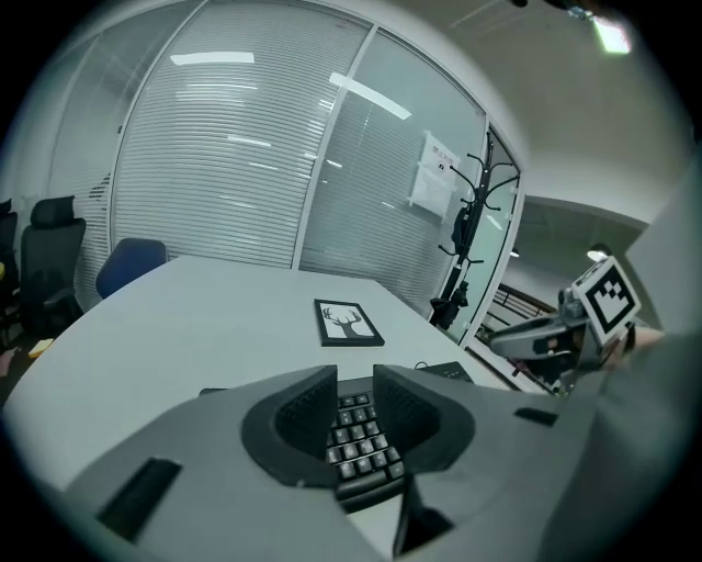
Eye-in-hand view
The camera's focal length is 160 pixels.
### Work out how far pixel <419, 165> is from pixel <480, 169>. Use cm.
63.7 centimetres

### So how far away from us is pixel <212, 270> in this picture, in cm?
50.7 centimetres

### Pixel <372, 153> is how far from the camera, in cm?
71.5 centimetres

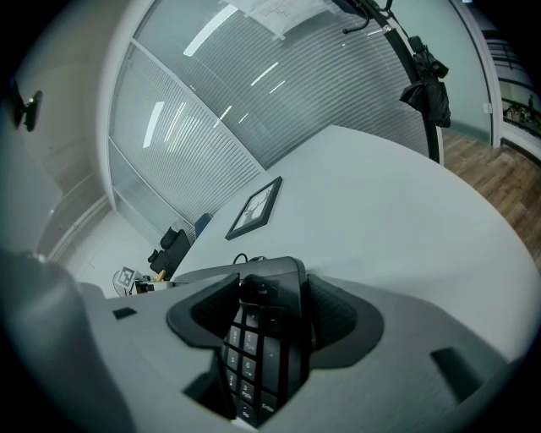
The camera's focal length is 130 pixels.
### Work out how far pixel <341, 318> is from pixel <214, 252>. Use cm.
37.1 centimetres

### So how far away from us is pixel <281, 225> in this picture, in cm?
21.7 centimetres

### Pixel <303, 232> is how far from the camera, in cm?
16.8 centimetres

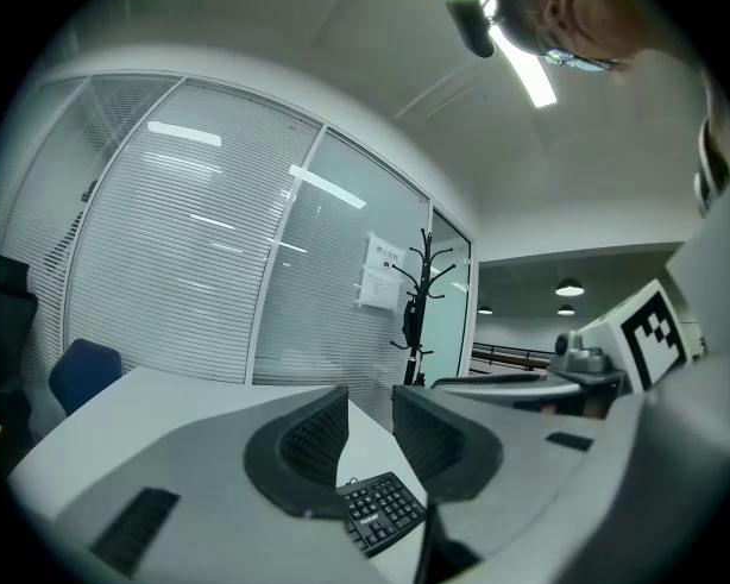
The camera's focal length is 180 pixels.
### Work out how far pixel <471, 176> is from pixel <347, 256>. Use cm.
252.9 centimetres

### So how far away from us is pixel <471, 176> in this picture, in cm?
216.9 centimetres

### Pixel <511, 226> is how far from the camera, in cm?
176.1 centimetres

